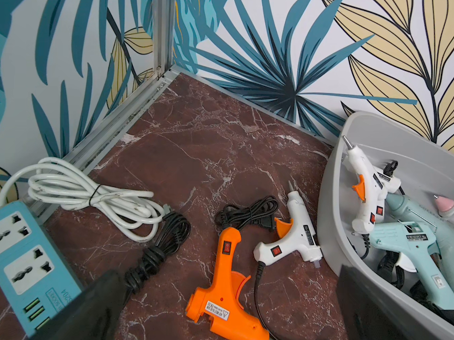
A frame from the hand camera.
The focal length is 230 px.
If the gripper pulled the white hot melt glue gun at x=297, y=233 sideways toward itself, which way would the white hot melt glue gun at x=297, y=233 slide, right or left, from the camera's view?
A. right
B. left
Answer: B
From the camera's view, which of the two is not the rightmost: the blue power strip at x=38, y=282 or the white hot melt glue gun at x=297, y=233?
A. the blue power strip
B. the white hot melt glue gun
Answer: A
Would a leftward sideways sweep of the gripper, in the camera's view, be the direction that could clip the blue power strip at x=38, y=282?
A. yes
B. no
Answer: A
